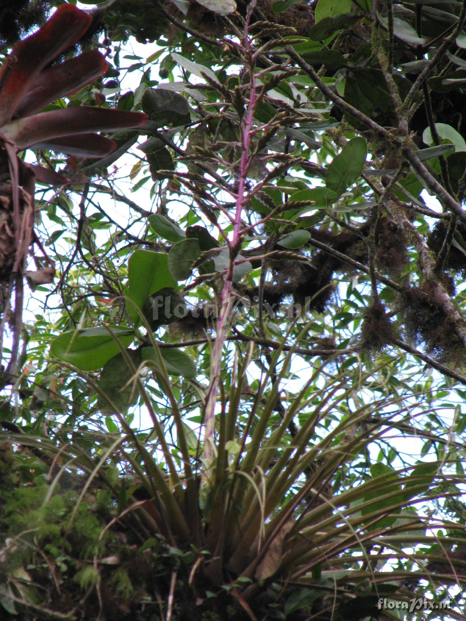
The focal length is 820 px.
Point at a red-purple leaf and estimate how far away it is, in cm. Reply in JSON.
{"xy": [62, 80], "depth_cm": 134.1}
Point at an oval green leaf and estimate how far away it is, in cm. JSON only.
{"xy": [90, 346], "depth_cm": 145.6}
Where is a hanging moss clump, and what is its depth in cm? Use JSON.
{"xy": [376, 328], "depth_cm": 167.9}
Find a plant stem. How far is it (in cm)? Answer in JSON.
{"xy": [234, 251], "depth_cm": 128.9}
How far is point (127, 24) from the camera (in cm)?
171.0
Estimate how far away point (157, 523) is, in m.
1.178
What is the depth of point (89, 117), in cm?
134.6
